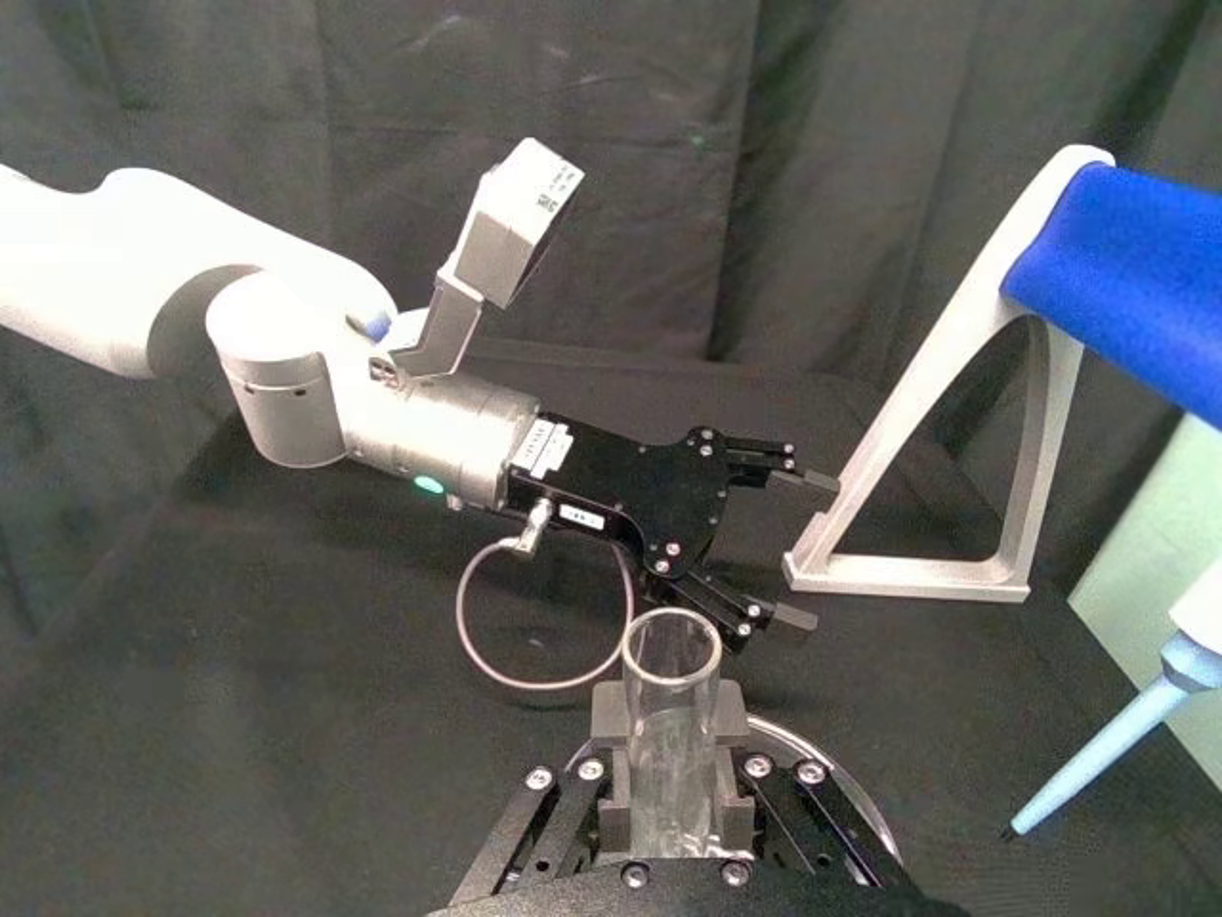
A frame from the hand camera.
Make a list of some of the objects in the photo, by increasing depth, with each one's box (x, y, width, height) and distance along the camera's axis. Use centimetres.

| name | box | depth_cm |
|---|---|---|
| blue cloth | [1002, 164, 220, 264] | 31.6 |
| white triangular stand | [783, 145, 330, 457] | 39.3 |

